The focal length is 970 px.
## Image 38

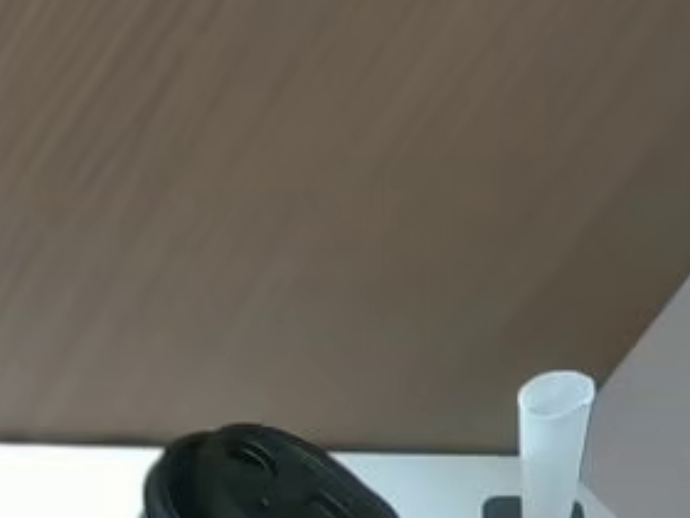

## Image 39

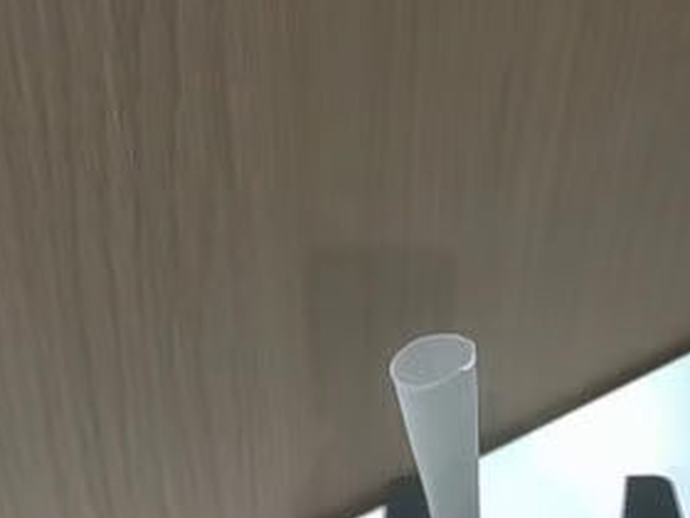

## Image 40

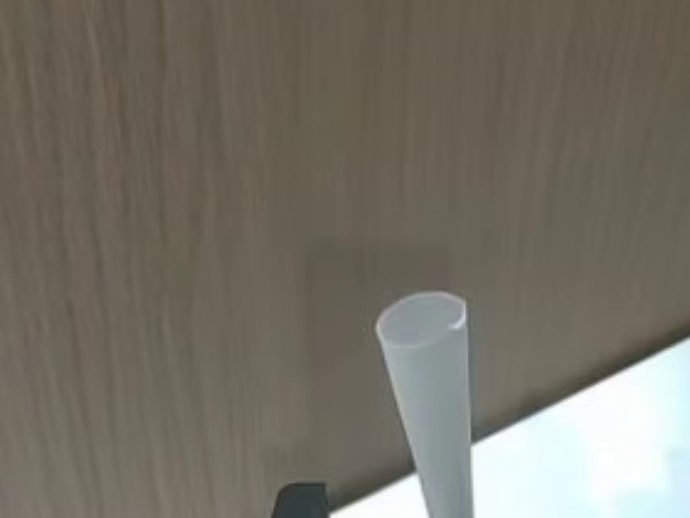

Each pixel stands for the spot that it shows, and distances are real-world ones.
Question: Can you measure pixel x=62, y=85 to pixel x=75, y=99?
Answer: It's about 4 mm.

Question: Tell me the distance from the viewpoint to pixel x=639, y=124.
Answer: Maybe 357 mm.

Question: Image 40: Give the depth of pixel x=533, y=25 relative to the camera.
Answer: About 301 mm from the camera.

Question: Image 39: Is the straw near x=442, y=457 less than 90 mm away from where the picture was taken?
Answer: No

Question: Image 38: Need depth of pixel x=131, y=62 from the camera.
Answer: Approximately 363 mm.

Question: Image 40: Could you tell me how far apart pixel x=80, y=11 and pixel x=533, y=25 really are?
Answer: Best guess: 140 mm.

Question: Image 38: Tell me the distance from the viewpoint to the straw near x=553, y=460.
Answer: Approximately 153 mm.

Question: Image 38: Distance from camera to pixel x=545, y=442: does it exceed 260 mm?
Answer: No

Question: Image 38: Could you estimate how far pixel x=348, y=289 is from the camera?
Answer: That's 533 mm.

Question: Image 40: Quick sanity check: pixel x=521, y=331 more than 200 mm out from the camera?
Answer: Yes

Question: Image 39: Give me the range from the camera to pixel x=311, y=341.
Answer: 314 mm, roughly.

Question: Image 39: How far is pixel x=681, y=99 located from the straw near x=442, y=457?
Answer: Just about 279 mm.

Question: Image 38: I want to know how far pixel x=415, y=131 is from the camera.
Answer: It's about 480 mm away.

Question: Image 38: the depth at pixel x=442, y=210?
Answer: The camera is 539 mm from pixel x=442, y=210.

